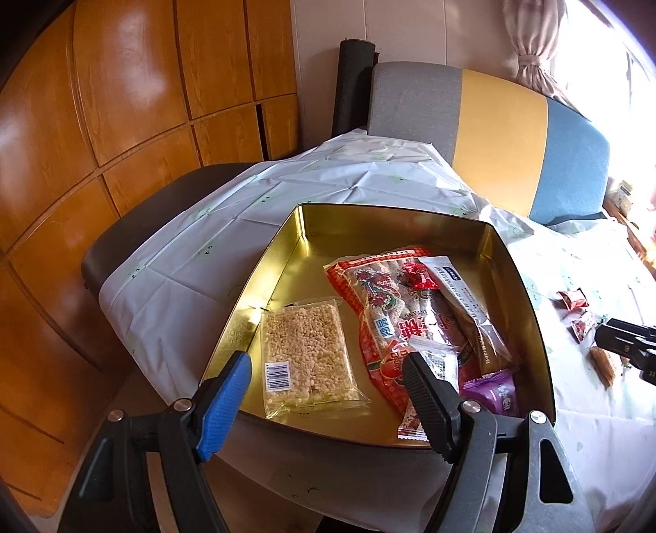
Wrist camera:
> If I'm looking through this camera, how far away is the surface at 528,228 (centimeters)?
Around 35.4cm.
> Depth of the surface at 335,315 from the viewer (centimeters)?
23.8cm.
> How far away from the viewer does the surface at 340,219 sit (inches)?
Maybe 13.4in.
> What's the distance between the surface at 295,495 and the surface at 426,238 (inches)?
I get 13.3in.
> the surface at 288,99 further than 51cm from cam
yep
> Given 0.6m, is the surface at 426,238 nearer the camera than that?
yep
